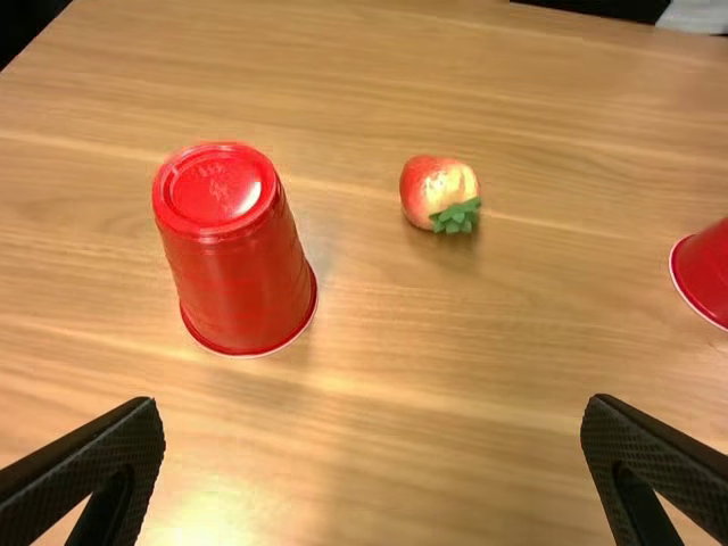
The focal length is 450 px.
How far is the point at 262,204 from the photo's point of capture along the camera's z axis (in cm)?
21.7

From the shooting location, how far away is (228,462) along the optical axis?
0.256 m

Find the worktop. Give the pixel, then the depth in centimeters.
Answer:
(511,340), 31.1 centimeters

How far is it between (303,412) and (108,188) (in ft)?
0.790

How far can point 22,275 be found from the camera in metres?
0.308

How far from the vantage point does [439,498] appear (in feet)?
0.835

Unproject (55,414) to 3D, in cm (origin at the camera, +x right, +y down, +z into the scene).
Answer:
(-18.7, 8.6, 26.3)

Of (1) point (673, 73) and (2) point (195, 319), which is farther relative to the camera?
(1) point (673, 73)

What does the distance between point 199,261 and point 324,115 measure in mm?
247

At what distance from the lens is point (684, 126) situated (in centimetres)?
45.1

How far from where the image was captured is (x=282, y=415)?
10.73 inches

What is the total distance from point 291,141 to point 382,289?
0.167 meters

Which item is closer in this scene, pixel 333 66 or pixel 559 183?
pixel 559 183

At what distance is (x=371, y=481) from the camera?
257 millimetres

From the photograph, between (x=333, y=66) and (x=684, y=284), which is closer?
(x=684, y=284)

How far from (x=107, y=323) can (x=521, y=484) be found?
282 mm

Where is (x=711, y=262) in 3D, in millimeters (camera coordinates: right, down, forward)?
(252, -6, 322)

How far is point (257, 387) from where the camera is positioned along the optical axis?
28.1cm
